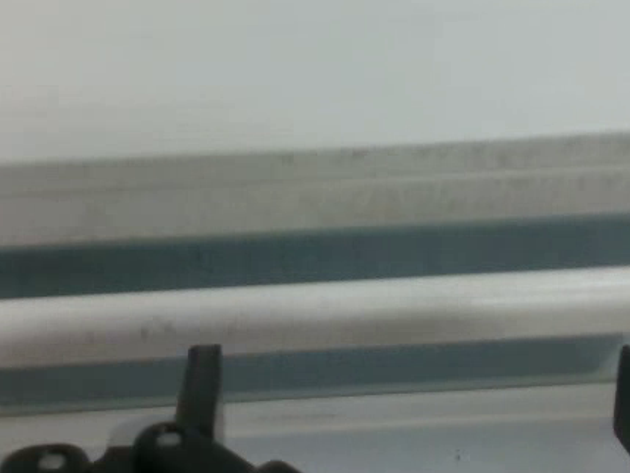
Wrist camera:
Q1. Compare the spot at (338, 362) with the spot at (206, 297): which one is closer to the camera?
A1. spot at (206, 297)

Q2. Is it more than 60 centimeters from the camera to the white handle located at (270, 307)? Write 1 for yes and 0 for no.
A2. 0

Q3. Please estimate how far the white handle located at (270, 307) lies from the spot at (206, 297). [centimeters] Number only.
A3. 2.1

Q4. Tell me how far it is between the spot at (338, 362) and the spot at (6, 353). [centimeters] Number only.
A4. 21.9

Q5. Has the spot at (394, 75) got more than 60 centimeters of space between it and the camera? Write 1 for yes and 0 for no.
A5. 0

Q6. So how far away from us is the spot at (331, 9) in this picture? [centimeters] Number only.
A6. 32.0

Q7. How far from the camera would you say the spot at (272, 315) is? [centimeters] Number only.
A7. 28.0

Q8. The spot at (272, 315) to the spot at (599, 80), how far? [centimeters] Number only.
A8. 13.7

